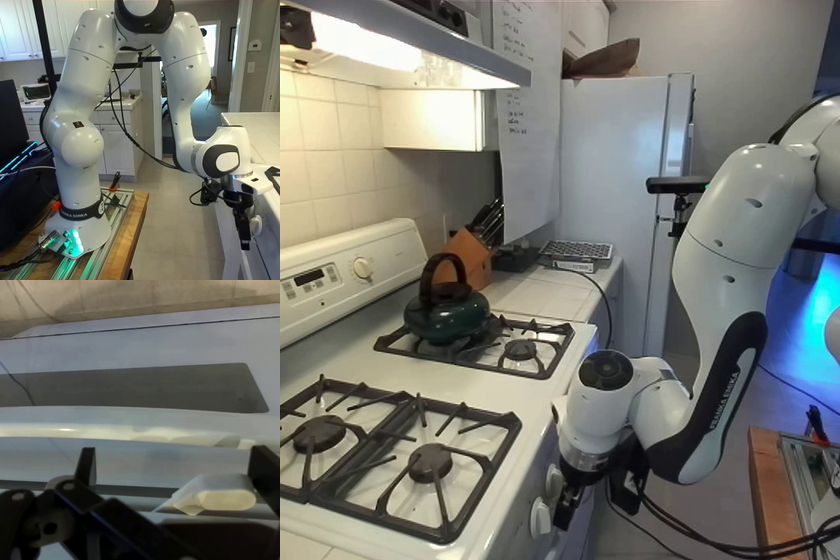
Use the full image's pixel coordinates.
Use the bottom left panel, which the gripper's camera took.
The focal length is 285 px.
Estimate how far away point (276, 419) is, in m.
0.198
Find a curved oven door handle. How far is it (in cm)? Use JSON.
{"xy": [102, 431], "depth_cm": 20.4}
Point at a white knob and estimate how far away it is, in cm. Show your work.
Location: (224, 499)
Edge pixels: (169, 498), (254, 488)
Span in pixels = √((254 − 169)² + (498 − 488)²) = 86 px
Physical span ≈ 5.0 cm
Distance from the camera = focal length × physical span / span in pixels = 285 × 5.0 / 86 = 16.6 cm
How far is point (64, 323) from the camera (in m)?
0.911
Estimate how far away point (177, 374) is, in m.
0.403
